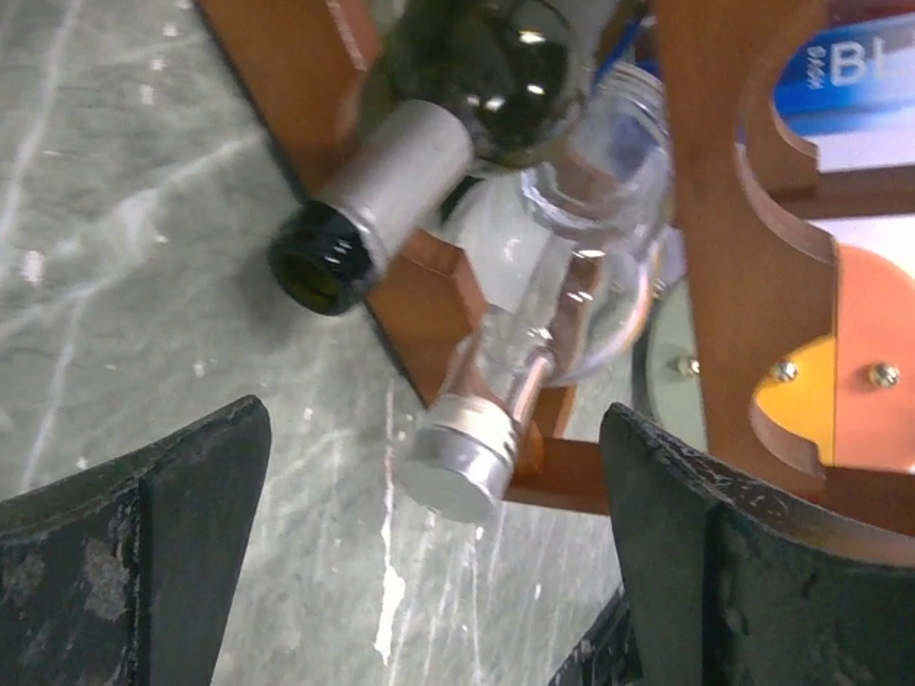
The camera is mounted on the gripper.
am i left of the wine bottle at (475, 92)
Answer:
yes
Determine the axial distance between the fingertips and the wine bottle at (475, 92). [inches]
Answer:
approximately 4.1 inches
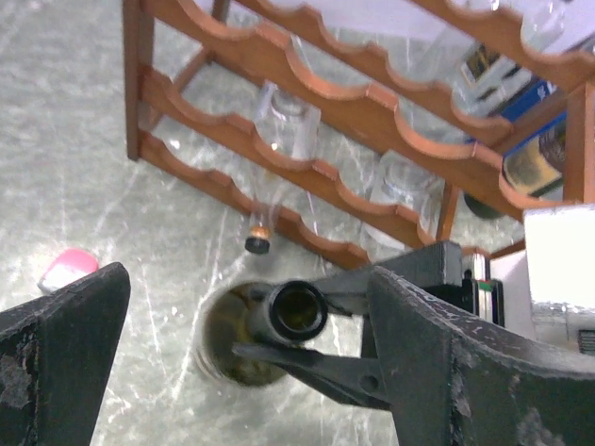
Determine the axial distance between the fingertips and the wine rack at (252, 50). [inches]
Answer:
approximately 8.6 inches
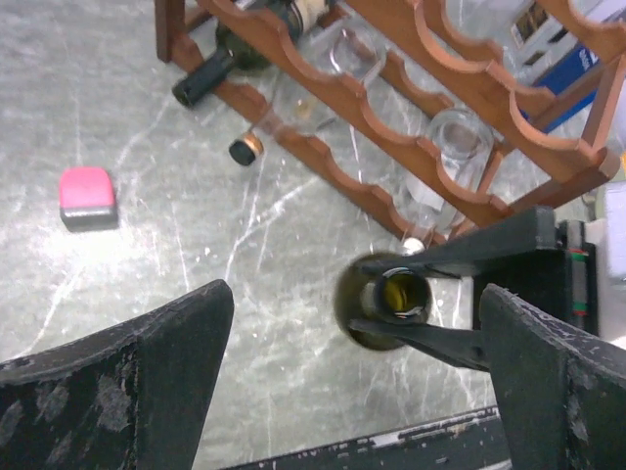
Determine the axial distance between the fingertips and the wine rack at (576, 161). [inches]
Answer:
approximately 7.3 inches
